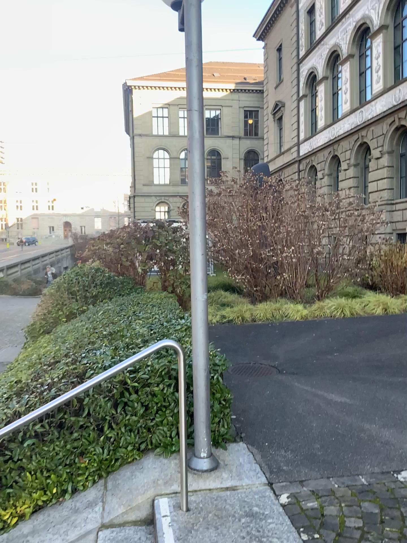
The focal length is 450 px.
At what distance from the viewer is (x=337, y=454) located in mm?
3162

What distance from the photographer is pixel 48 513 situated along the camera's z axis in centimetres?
308

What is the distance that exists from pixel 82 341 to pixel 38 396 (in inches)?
40.1

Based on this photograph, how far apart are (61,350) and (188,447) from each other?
77.8 inches

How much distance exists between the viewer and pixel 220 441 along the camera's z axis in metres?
3.34

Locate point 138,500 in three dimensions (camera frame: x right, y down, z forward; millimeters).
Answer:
(-394, 1426, 2760)

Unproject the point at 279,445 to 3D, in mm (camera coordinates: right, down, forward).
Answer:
(569, 1324, 3348)

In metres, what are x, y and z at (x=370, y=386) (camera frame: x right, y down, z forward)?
(1.73, 1.24, 4.67)

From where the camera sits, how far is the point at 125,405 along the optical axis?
3479 millimetres

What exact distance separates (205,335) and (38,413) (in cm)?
114

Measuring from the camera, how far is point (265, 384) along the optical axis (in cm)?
491

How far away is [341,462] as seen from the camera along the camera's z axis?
304 cm

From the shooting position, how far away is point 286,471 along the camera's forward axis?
2.96m

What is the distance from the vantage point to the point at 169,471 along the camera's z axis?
2982 mm

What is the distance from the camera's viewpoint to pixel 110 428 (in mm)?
3457

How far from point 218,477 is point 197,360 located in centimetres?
74
